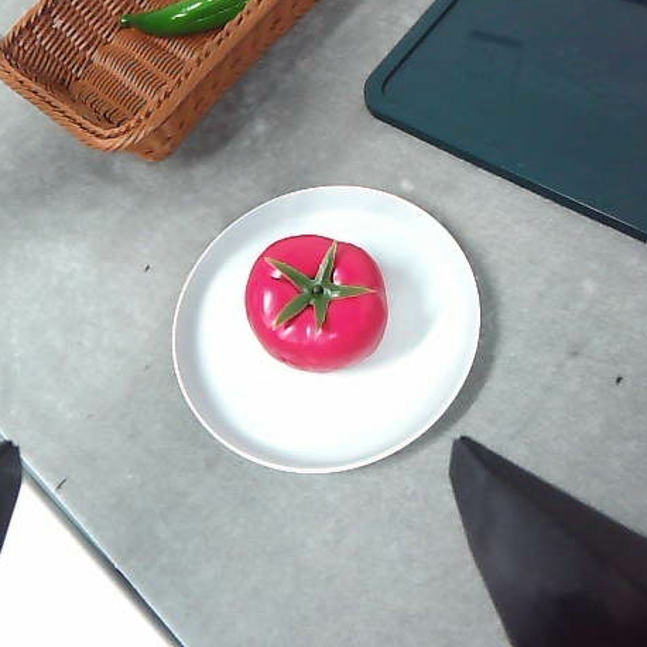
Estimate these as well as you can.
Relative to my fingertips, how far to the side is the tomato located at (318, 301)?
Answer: right: 0.043 meters
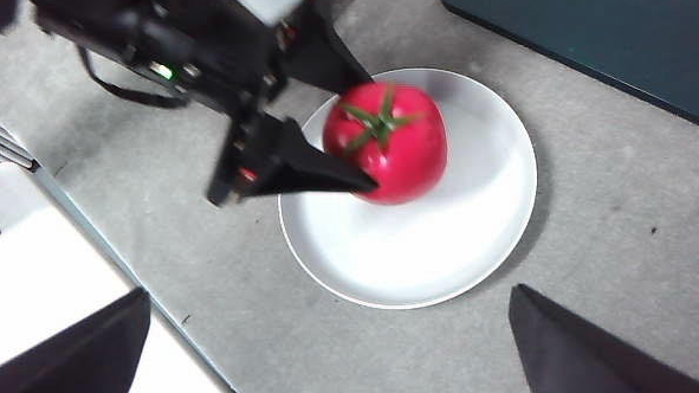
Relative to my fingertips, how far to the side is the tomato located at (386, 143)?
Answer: right: 0.031 meters
